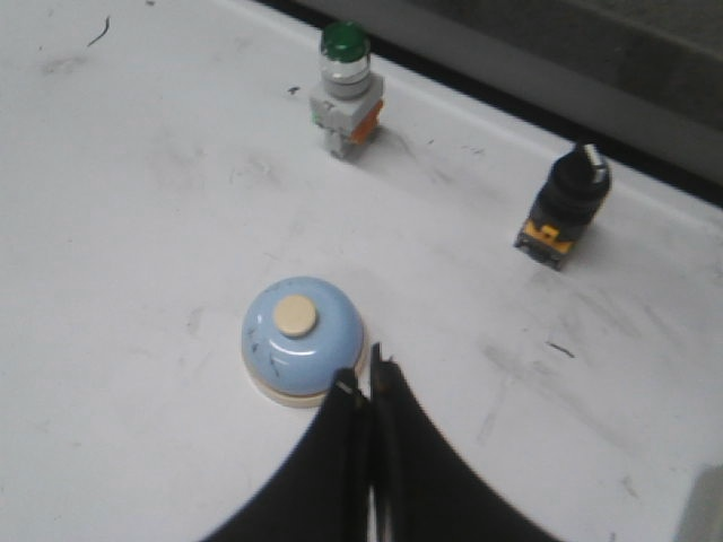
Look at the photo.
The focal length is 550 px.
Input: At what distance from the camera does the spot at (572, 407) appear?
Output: 0.274 m
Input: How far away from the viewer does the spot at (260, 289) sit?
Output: 0.304 m
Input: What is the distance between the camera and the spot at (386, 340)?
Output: 0.290 m
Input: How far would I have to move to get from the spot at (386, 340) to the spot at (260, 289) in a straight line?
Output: 0.075 m
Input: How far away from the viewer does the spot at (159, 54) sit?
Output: 0.393 m
